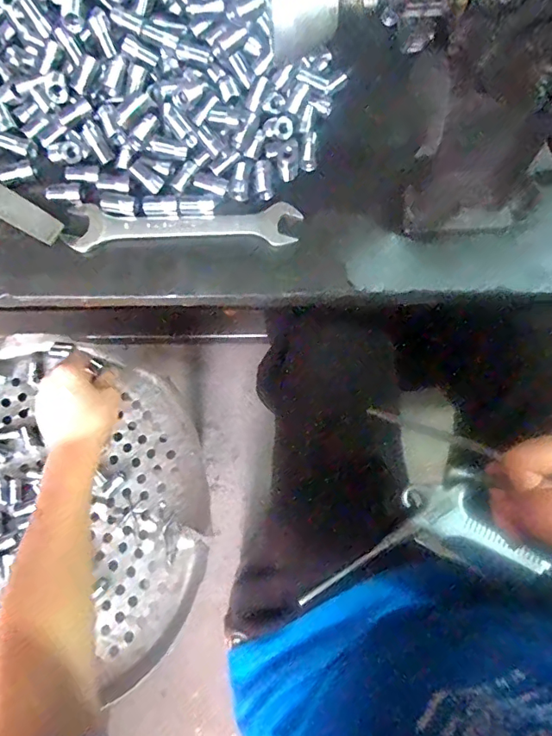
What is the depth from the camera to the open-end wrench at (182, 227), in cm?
37.2
